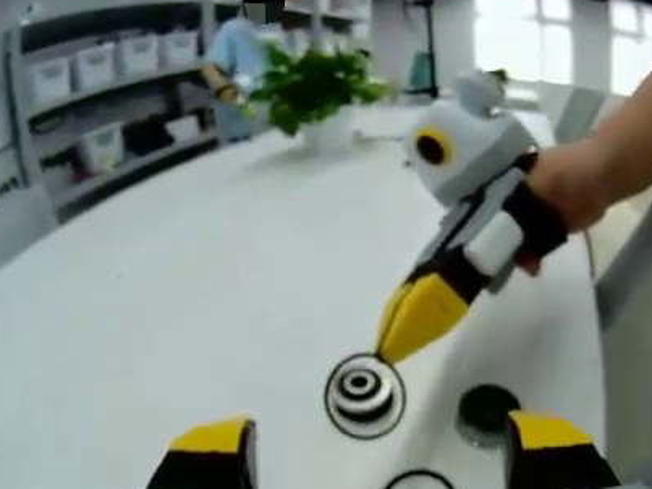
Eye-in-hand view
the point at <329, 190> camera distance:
0.635 m.
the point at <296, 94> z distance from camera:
0.805 m.
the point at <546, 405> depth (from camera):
0.183 m.
